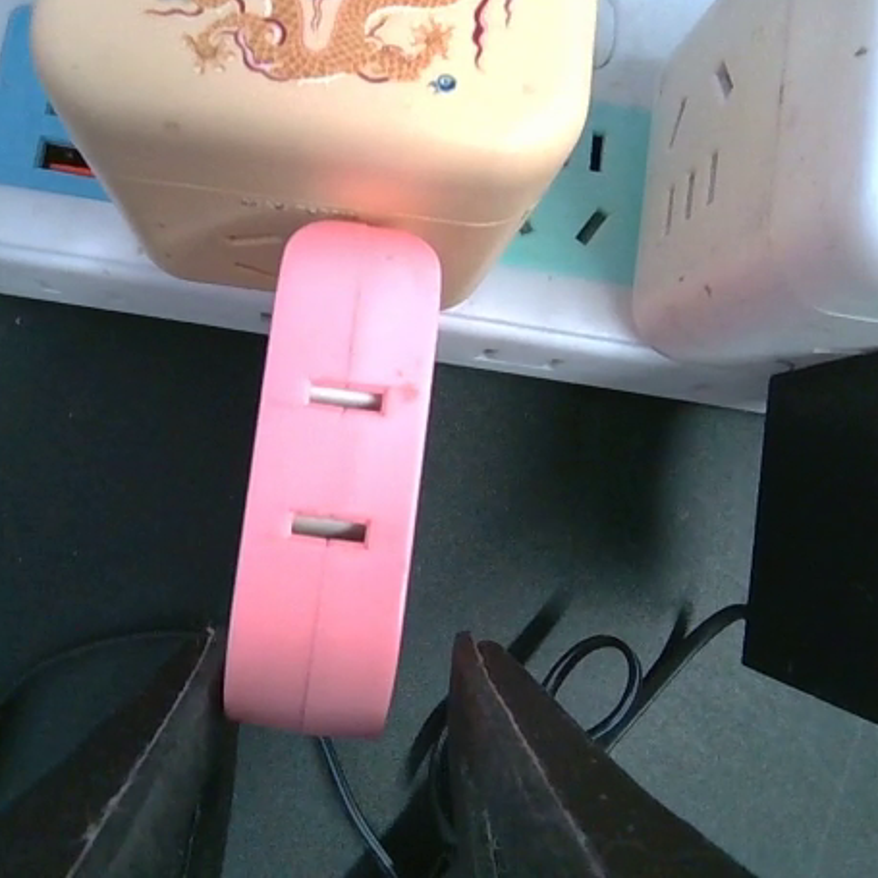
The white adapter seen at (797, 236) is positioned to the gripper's right.
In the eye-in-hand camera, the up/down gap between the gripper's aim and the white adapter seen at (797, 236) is 54 mm up.
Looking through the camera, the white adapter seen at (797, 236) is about 84 mm away.
